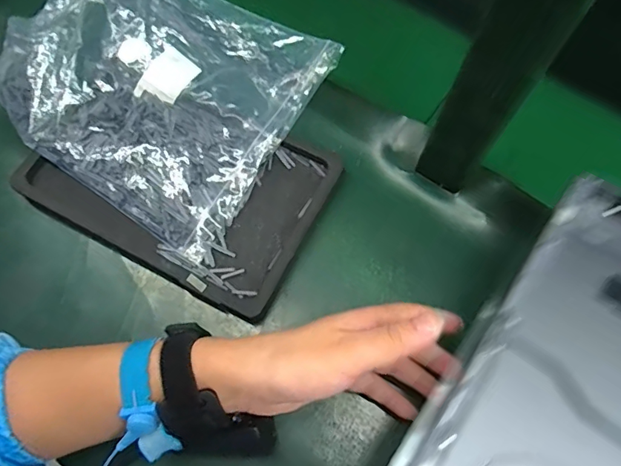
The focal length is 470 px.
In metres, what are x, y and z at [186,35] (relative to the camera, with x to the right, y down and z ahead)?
(-0.117, -0.184, 0.435)

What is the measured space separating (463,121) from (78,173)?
306 millimetres

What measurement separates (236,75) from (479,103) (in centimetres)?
22.2

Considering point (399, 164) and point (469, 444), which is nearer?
point (469, 444)

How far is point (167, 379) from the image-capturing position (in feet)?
0.86

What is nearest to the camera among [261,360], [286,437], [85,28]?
[261,360]

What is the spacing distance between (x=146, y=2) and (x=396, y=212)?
307mm

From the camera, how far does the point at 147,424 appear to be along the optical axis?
0.27 metres

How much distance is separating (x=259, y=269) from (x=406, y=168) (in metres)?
0.16

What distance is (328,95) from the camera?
1.709 feet

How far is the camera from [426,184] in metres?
0.41

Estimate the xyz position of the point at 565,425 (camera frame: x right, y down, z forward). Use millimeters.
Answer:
(138, 105, 256)

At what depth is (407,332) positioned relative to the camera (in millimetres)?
252

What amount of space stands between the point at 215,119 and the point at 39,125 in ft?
0.50

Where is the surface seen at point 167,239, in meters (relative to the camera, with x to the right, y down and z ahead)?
(-0.117, 0.006, 0.373)

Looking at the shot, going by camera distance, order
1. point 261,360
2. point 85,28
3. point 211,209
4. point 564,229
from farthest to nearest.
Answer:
point 85,28, point 211,209, point 564,229, point 261,360

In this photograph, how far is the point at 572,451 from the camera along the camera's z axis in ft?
0.82

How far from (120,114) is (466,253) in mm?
320

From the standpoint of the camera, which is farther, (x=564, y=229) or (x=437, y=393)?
(x=564, y=229)

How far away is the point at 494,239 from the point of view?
384 mm

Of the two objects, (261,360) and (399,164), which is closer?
(261,360)

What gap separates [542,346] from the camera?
275 mm

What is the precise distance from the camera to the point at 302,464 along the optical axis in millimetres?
329
